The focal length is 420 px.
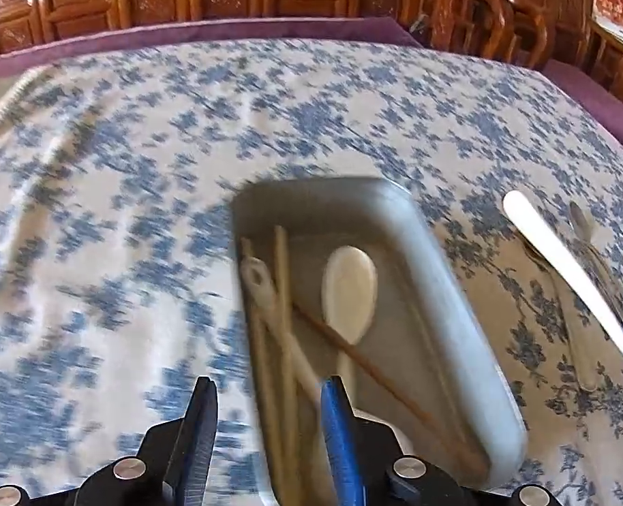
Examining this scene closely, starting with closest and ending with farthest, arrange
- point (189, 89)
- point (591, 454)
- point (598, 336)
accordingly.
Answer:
1. point (591, 454)
2. point (598, 336)
3. point (189, 89)

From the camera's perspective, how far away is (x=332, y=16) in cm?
118.9

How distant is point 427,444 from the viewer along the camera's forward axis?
0.696 ft

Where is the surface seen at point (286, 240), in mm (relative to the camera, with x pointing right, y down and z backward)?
(-18, -9, -303)

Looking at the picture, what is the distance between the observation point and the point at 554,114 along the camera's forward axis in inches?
23.17

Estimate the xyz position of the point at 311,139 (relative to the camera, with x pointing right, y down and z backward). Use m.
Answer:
(0.001, -0.115, -0.413)

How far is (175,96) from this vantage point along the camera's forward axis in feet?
1.534

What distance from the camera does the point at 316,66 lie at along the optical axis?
56.4 centimetres

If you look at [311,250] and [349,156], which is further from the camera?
[349,156]

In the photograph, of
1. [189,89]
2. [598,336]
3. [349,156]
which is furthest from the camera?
[189,89]

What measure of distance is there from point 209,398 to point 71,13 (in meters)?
1.402

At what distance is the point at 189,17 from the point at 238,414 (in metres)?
1.258

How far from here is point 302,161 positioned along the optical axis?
38.6 cm

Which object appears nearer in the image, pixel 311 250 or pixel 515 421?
pixel 515 421

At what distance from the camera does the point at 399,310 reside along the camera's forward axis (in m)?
0.276

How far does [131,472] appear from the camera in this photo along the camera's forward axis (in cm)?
7.1

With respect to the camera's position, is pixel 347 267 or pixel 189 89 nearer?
pixel 347 267

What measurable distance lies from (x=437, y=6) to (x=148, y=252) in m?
1.099

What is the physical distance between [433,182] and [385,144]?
71 mm

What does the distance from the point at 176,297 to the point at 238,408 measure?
0.292 ft

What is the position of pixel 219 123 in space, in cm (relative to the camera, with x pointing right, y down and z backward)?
(-9.5, -13.9, -42.4)

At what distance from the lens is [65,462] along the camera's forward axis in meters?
0.176

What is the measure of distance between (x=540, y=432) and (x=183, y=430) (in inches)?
9.08
